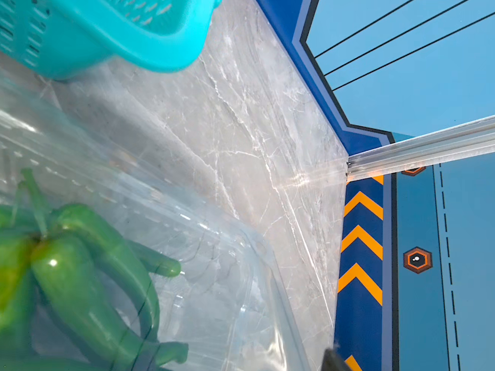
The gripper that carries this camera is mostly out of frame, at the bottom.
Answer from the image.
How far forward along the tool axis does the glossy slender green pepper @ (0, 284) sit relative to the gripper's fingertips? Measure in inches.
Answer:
0.7 in
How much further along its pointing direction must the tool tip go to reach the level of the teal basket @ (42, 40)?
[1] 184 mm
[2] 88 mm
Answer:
[2]
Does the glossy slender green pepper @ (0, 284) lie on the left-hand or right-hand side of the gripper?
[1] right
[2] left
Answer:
[2]
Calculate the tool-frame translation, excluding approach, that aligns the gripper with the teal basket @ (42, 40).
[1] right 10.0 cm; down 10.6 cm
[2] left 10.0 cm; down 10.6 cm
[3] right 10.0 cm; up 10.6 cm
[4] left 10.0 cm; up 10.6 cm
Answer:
[4]
